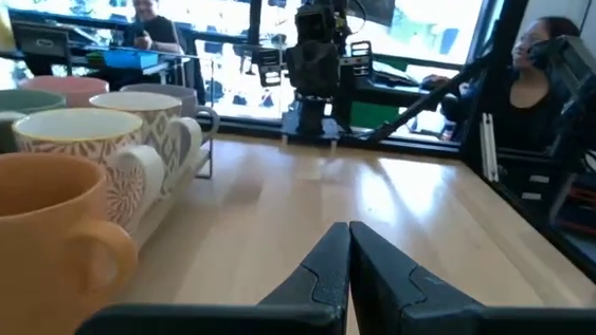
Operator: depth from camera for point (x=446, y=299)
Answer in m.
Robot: 0.058 metres
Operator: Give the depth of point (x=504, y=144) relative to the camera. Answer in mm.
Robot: 809 millimetres
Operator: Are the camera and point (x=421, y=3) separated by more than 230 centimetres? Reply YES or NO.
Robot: YES
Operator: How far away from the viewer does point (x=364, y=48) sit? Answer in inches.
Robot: 21.5 inches
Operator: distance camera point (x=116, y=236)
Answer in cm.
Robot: 18.9 centimetres
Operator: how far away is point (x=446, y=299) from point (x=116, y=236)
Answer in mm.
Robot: 181 millimetres
